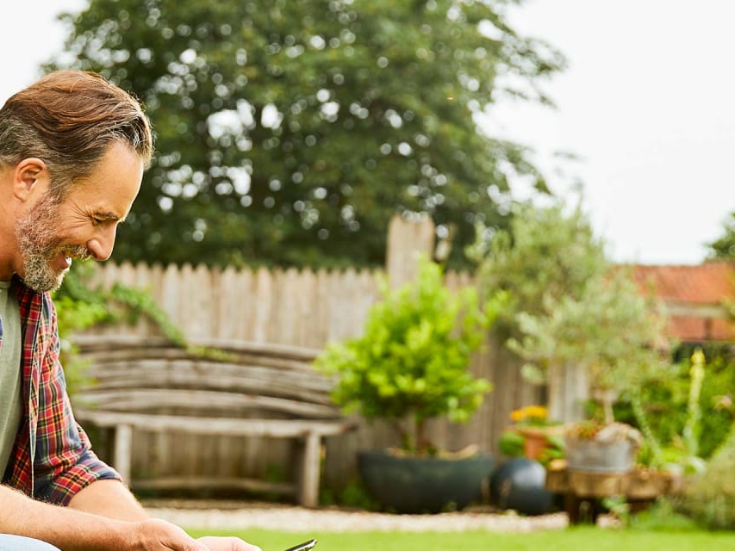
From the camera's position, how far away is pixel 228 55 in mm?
13396

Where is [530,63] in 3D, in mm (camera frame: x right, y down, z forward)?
(1968, -2578, 15822)

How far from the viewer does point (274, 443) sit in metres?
8.55

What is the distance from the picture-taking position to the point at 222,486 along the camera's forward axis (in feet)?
27.3

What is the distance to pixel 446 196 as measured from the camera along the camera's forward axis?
14.4 metres

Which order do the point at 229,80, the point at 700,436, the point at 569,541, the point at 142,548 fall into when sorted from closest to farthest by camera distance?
the point at 142,548 → the point at 569,541 → the point at 700,436 → the point at 229,80

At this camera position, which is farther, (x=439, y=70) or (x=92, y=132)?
(x=439, y=70)

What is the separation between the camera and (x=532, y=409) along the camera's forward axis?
7888 mm

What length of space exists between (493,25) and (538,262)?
334 inches

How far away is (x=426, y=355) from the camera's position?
7.37m

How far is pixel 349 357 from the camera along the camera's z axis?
7.54m

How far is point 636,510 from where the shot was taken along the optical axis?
6.78 m

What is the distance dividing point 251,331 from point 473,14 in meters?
8.08

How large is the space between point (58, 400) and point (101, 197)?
1.35 feet

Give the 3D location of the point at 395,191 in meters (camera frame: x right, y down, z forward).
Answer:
(0.30, -0.91, 13.97)

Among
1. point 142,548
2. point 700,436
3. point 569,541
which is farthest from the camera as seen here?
point 700,436

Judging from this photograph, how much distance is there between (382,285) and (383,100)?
23.1ft

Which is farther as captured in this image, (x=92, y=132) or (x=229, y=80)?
(x=229, y=80)

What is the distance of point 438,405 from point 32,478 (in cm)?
557

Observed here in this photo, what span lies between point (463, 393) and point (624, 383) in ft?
2.98

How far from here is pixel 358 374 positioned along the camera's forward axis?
24.6 feet

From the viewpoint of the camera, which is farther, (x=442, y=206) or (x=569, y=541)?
(x=442, y=206)

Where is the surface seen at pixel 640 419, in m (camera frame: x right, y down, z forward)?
(1.45, 0.77, 6.99)
